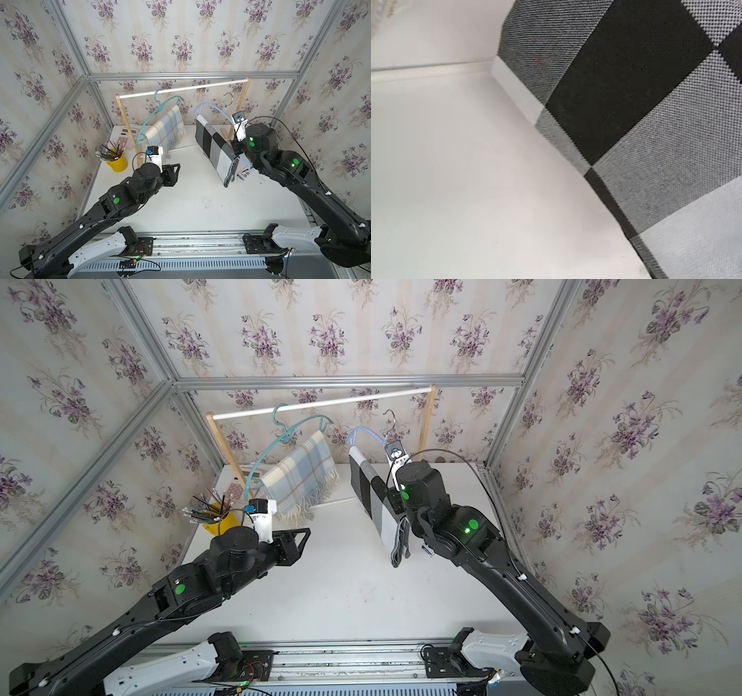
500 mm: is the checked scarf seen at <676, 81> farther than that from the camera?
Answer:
No
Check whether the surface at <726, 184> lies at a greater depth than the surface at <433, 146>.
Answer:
No
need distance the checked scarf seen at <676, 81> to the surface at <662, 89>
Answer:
11 mm
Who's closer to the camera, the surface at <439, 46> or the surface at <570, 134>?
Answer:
The surface at <570, 134>
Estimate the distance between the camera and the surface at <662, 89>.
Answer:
233 mm
